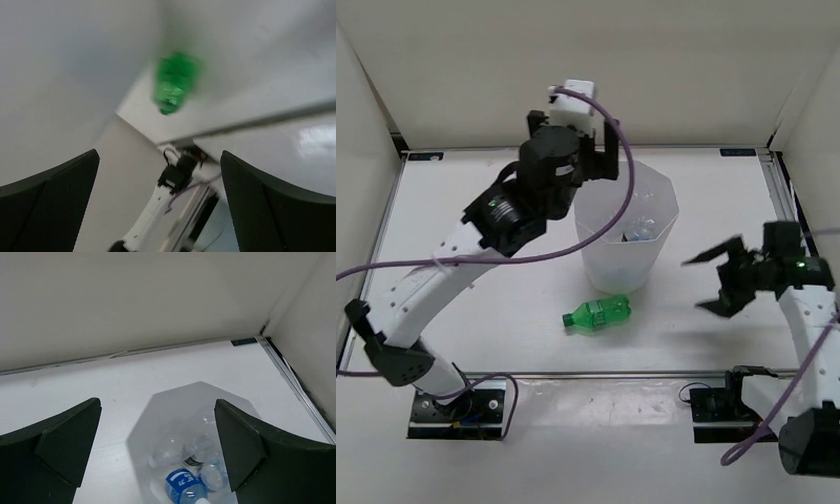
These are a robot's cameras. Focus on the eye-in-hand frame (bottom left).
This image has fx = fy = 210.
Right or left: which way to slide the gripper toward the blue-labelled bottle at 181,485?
The answer is right.

